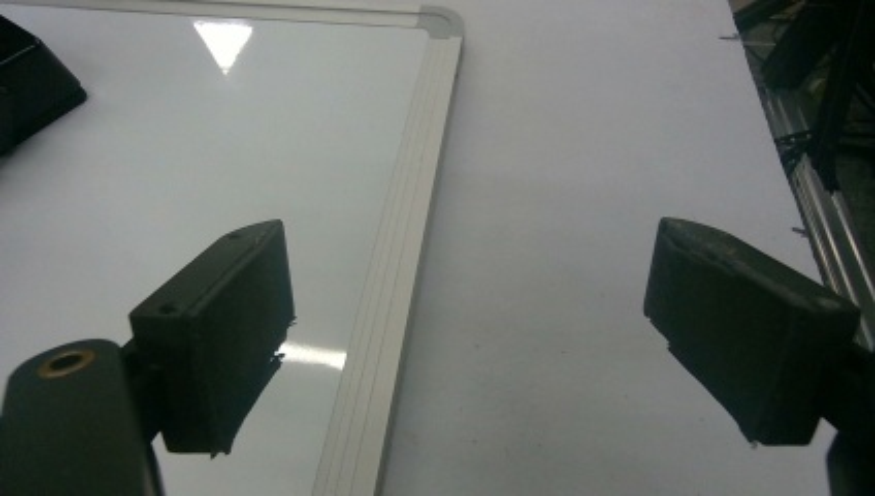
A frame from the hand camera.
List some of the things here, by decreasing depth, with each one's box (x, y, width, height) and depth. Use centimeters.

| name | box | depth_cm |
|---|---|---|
| black plastic object | [761, 0, 83, 89] | 105.0 |
| metal frame | [764, 91, 111, 258] | 92.7 |
| whiteboard | [0, 2, 460, 492] | 20.2 |
| black plastic object | [644, 219, 214, 225] | 8.1 |

